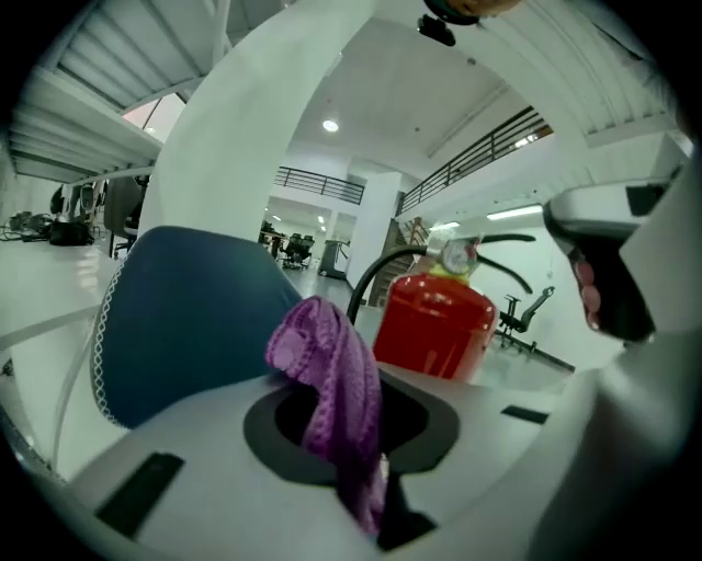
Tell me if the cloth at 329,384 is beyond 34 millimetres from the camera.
yes
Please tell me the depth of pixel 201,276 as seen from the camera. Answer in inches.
Around 8.1 inches.
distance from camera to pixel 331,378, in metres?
Around 0.068 metres.
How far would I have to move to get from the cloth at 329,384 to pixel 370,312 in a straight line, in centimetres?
approx 190.6 centimetres
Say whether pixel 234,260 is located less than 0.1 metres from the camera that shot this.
no
